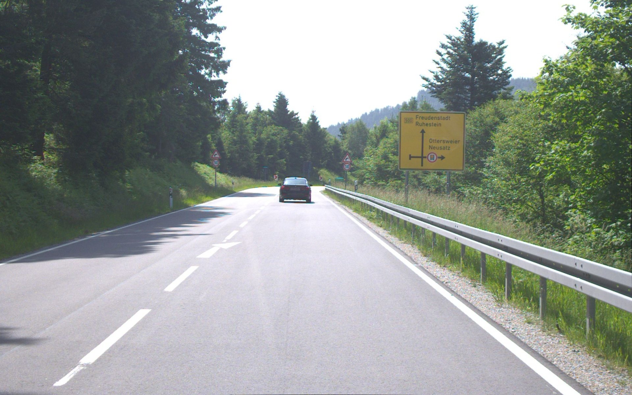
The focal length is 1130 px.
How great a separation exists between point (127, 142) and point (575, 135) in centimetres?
2528

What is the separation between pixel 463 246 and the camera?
2036cm

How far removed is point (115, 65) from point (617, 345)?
123 feet

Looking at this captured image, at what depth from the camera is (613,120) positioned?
2924 centimetres

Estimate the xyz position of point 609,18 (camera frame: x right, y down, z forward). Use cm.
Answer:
(657, -386, 2504)

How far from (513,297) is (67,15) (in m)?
30.1

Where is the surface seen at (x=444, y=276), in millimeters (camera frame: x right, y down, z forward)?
(1994, 1258, 17174)

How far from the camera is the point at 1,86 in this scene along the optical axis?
35117mm

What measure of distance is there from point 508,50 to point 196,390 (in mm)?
66382

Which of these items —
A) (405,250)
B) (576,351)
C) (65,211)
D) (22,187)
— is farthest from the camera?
(65,211)

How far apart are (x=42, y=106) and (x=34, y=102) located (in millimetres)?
657

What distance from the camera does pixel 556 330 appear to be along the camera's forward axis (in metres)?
11.1

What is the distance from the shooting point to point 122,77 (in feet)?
150

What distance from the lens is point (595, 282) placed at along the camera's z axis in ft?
33.5

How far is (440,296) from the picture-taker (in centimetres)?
1416

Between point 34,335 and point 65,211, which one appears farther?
point 65,211

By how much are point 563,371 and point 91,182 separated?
36534 mm

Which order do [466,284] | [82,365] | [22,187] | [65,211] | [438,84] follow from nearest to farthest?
[82,365]
[466,284]
[22,187]
[65,211]
[438,84]

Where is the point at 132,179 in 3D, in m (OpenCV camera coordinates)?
(-8.52, -0.63, 52.93)

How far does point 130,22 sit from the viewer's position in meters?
44.4

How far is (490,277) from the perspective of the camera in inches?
631

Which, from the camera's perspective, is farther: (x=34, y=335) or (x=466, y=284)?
(x=466, y=284)

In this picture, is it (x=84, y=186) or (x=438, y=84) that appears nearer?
(x=84, y=186)
